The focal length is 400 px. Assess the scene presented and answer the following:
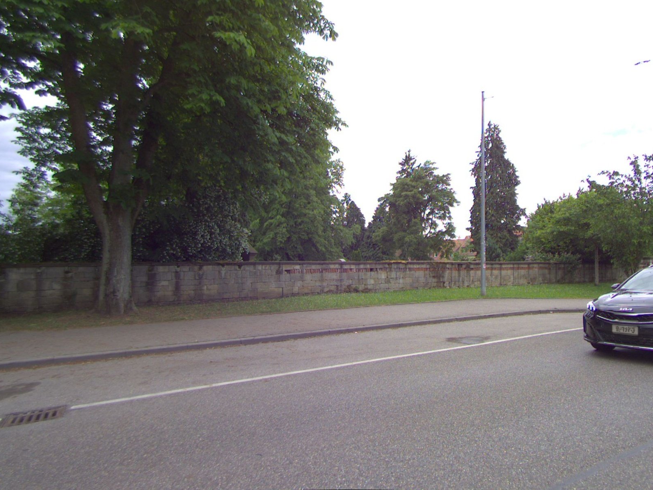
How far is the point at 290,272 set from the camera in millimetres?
15331

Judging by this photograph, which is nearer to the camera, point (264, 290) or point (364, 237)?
point (264, 290)

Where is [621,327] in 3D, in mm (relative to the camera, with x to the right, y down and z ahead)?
(4828, 1298, 6256)

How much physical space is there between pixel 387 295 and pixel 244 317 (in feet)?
19.7

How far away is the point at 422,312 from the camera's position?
37.0ft

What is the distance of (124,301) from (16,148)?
287 inches

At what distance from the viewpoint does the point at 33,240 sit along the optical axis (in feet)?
40.4

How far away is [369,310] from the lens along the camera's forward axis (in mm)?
11451

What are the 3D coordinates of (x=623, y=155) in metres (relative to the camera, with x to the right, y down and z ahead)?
(13.76, -3.98, 17.72)

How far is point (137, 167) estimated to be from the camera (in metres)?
12.3

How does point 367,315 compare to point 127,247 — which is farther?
point 127,247

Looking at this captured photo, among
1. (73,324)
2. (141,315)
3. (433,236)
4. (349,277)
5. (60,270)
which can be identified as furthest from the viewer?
(433,236)

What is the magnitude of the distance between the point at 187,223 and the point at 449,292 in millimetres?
10147

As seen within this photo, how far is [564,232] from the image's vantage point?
76.9 feet

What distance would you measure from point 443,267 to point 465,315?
342 inches

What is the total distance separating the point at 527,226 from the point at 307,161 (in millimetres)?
21128

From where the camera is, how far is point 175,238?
1357 cm

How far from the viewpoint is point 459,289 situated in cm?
1718

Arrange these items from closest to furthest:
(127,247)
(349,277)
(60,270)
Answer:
(60,270)
(127,247)
(349,277)

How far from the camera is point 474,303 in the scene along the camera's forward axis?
43.4 ft

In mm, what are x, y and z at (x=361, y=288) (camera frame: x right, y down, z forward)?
(1509, 1767, 16984)

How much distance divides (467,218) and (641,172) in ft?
121

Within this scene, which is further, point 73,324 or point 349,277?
point 349,277
